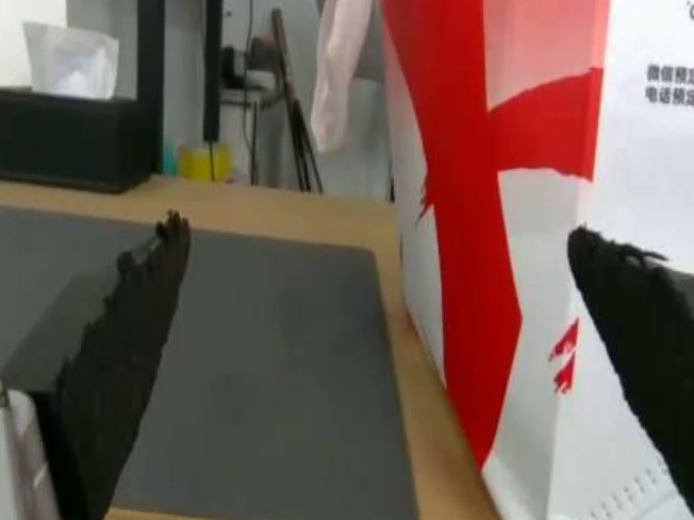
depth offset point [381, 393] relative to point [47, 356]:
268mm
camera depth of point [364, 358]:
383mm
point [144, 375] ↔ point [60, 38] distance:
757mm
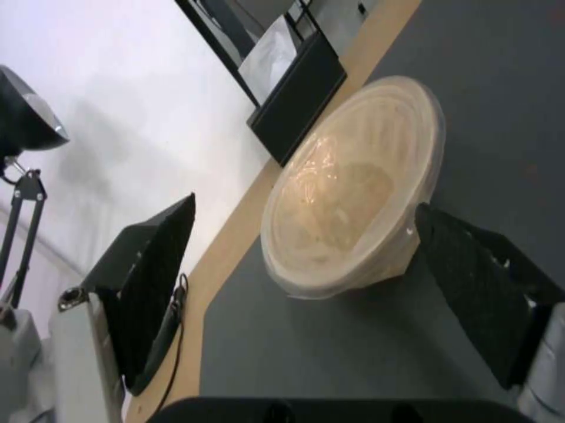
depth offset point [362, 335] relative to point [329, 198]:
-60mm
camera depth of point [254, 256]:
455mm
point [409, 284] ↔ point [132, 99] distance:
674mm
